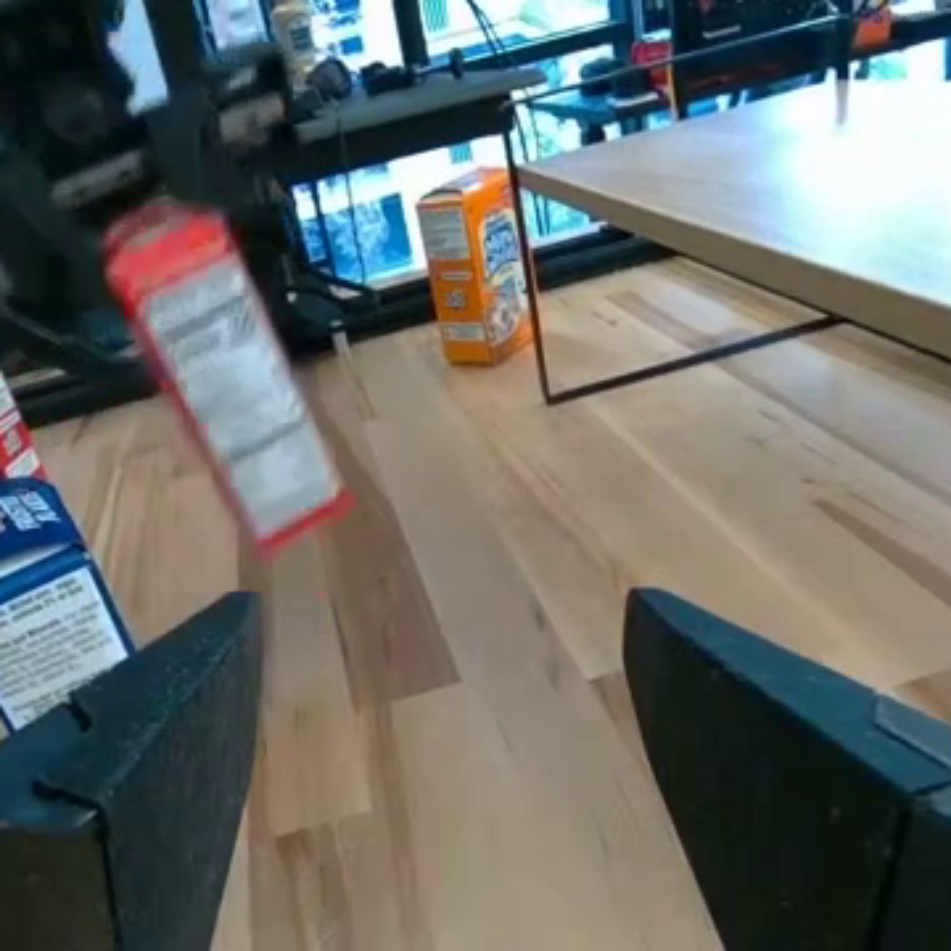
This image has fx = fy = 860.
Input: Which side edge of the image, right or left, would the blue cereal box seen at (30, 608) reach if pushed sideways along the longest route out? Return JSON.
Output: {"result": "right"}
Input: In a 1x2 grid whose cells are indexed by increasing x, which cell contains the blue cereal box seen at (30, 608), column 1 or column 0? Return JSON.
Output: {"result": "column 0"}
